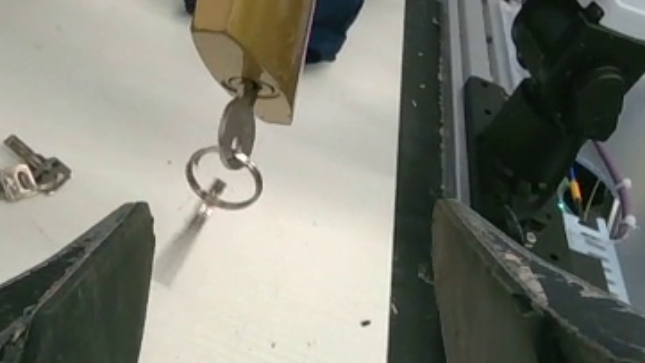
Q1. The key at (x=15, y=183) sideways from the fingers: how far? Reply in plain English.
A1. Looks like 14.6 centimetres left.

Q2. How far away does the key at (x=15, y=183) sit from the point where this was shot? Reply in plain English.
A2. Roughly 36.0 centimetres from the viewpoint.

